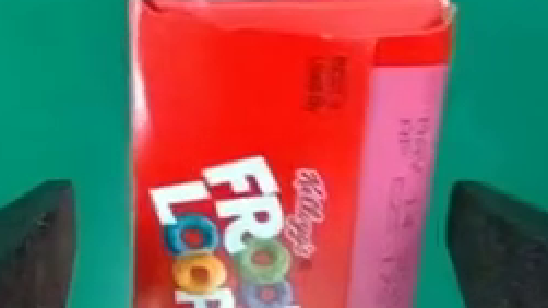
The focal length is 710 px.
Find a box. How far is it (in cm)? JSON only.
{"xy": [289, 38], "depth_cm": 8.6}
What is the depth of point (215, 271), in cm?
9.4
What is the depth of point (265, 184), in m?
0.091
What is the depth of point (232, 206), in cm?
9.1
